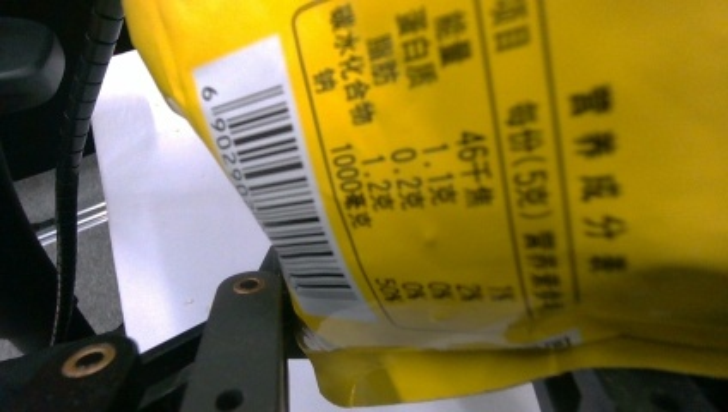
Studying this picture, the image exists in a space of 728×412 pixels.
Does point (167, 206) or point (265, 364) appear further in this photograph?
point (167, 206)

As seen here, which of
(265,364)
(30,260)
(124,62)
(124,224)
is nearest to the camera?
(265,364)

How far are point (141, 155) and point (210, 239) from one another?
0.092m

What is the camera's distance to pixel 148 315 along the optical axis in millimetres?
167

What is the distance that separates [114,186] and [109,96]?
10.5cm

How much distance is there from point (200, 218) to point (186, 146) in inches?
2.59

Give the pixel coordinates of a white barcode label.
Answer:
[270, 184]

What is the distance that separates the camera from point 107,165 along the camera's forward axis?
234mm

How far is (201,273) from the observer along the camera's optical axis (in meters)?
0.180

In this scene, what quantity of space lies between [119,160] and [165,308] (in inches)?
4.74

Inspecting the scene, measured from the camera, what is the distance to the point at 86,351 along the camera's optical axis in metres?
0.063

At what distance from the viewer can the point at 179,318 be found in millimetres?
166

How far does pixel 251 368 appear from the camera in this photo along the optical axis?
0.199 feet

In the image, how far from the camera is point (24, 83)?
0.188 meters

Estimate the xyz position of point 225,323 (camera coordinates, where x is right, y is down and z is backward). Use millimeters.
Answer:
(-26, 22, -71)

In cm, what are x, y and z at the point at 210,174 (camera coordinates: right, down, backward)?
(-9.2, -1.9, -22.4)

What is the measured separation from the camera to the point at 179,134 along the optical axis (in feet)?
0.820
